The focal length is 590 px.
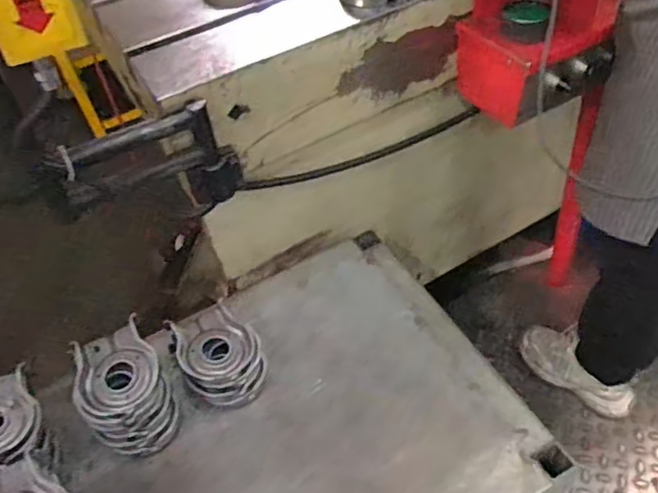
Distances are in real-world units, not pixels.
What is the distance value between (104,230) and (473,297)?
924mm

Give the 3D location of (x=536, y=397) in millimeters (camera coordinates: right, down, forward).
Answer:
(454, 331, 1280)

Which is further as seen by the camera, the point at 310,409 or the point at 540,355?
the point at 540,355

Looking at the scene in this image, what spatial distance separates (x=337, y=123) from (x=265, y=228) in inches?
8.77

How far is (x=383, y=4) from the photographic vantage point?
2.802 ft

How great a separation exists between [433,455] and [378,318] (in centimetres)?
22.7

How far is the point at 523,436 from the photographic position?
2.490 ft

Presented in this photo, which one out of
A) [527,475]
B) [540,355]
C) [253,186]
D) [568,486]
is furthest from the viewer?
[540,355]

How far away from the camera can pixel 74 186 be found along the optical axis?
0.720m

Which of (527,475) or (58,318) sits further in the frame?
(58,318)

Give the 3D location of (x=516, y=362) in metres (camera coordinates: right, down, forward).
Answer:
(0.439, 0.271, 1.371)

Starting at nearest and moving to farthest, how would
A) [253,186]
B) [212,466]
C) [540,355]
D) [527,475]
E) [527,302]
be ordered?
1. [527,475]
2. [212,466]
3. [253,186]
4. [540,355]
5. [527,302]

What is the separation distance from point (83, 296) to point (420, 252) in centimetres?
71.5

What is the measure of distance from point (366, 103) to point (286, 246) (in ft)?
1.008

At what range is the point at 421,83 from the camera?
0.949 m

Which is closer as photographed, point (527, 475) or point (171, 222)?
point (527, 475)

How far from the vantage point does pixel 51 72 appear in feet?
1.983

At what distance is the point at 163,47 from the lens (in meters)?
0.813

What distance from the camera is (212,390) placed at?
0.817 metres

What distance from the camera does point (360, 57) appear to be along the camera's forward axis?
2.759 feet

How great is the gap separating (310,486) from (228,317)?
28.1cm

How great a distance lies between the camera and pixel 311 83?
0.833 meters

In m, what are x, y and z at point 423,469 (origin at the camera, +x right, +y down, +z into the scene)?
(0.121, 0.287, 0.760)
